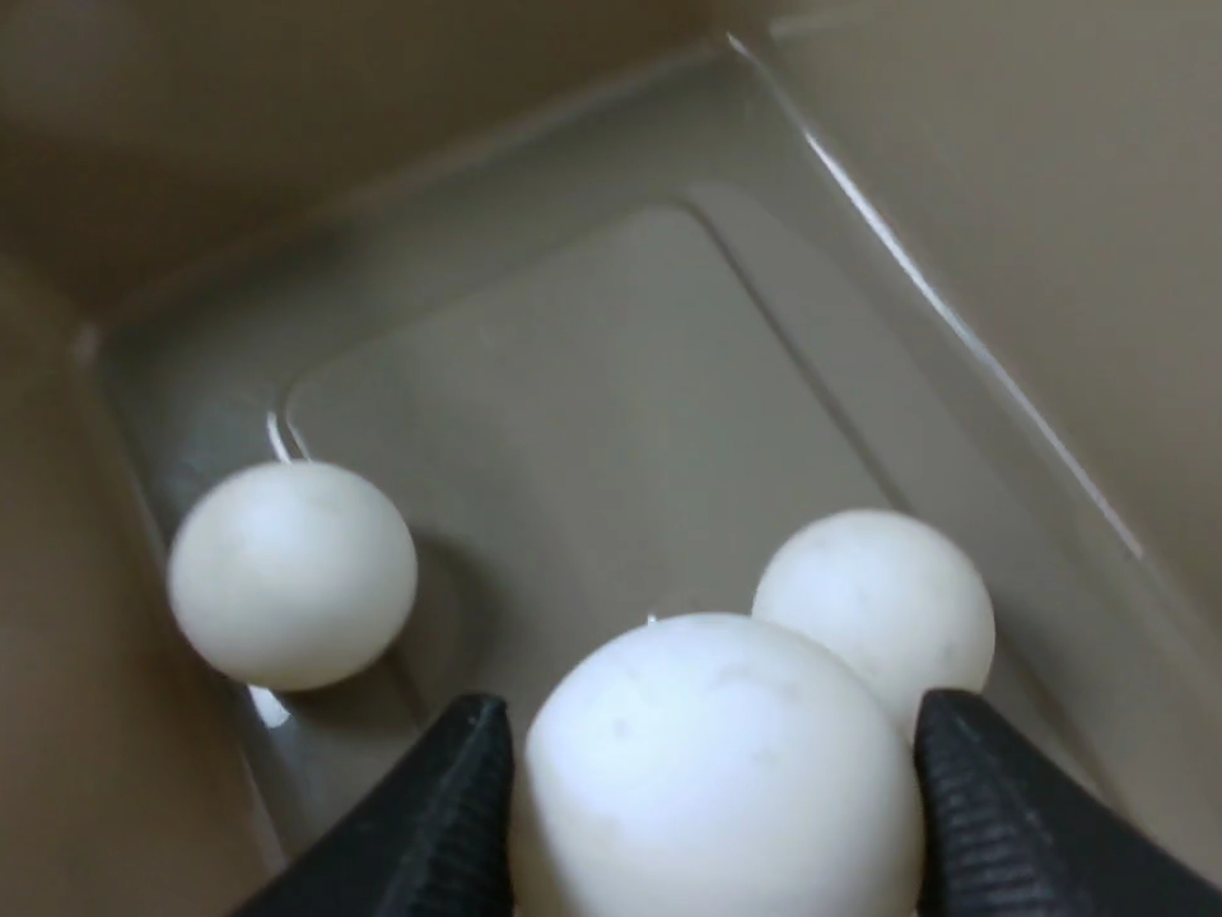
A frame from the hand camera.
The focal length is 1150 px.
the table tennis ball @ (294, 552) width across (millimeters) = 39
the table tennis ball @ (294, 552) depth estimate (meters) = 0.185
